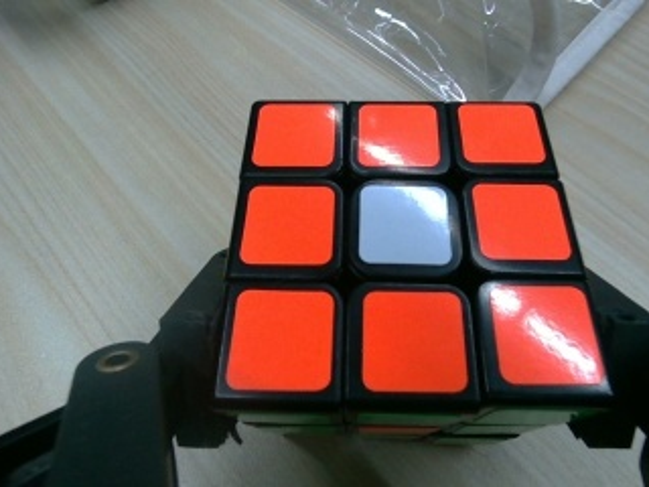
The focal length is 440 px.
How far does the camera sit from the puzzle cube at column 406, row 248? 0.068 m
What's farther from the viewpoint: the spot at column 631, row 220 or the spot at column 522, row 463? the spot at column 631, row 220
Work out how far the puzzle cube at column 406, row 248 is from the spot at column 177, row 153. 0.115 m
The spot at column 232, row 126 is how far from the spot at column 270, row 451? 0.110 m
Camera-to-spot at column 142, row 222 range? 0.144 m
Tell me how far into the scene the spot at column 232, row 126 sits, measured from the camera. 0.163 m
